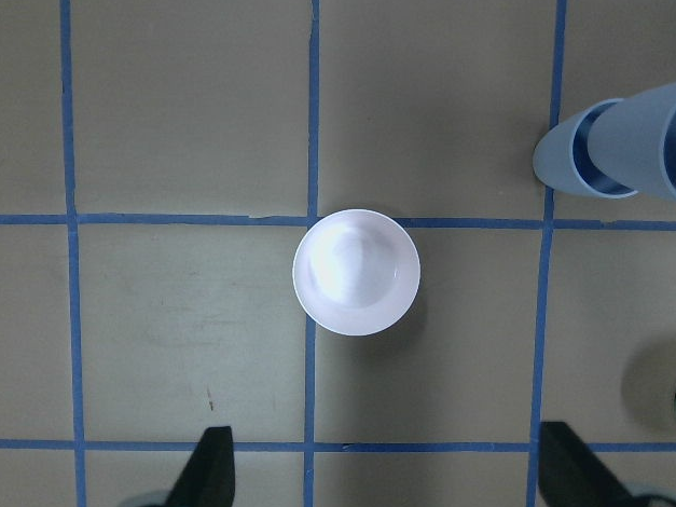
Operator: Compute the depth of the surface at (230,254) in camera coordinates.
Robot: Close to 51.0 cm.
Operator: In the actual world, the surface at (230,254) is how far from the surface at (292,214)?
Robot: My estimate is 7.5 cm.
Operator: How far from the camera would you say the surface at (359,386) is?
Robot: Maybe 52.6 cm.
Operator: Where along the depth axis is the surface at (60,131), counting from the camera?
Robot: Maybe 49.5 cm.
Operator: Let me know the depth of the surface at (35,324).
Robot: Estimated at 52.0 cm.
